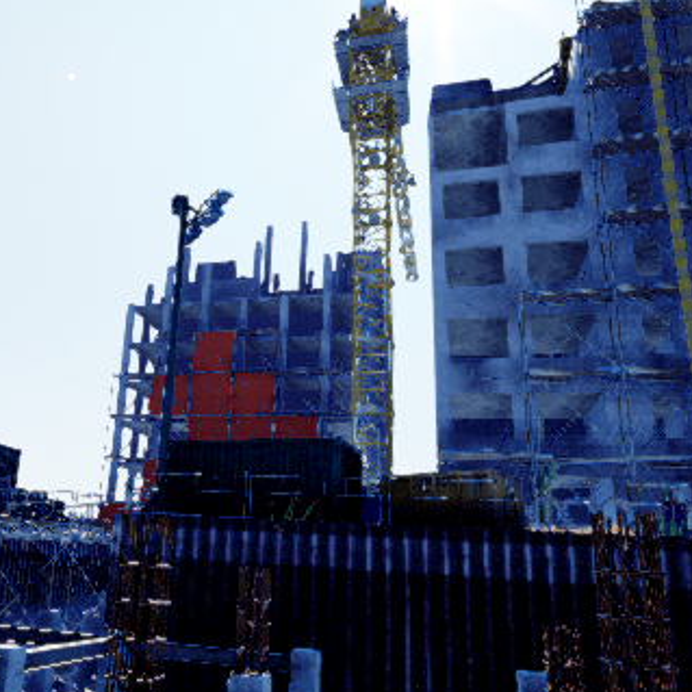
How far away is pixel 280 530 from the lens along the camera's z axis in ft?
64.1

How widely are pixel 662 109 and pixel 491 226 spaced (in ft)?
30.3

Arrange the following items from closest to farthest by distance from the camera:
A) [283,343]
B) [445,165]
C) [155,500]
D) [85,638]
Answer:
[85,638]
[155,500]
[445,165]
[283,343]

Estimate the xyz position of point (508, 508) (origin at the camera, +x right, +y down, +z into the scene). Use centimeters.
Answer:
(438, 464, 2074)

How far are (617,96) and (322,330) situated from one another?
103 ft

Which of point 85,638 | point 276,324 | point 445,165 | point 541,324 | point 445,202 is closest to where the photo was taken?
point 85,638

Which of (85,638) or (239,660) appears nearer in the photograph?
(239,660)

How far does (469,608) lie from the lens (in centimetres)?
1853

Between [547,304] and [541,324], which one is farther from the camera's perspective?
[541,324]

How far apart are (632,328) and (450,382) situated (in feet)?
28.7

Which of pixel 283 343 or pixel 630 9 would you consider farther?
pixel 283 343

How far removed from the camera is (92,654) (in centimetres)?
1588

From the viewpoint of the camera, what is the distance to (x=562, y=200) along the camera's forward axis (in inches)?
1709

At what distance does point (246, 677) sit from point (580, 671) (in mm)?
5254

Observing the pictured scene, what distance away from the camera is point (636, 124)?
143ft

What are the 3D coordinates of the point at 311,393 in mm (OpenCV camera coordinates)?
(-3758, 4680, 66903)

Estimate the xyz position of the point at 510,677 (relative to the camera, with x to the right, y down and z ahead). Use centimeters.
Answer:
(386, 819, 1794)

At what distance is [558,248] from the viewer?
40.2 m

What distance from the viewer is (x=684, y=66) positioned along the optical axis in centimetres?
3914

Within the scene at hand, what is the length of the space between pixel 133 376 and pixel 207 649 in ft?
166

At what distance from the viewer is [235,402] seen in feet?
201

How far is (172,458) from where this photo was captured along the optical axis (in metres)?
22.7

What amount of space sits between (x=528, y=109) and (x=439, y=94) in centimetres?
1214
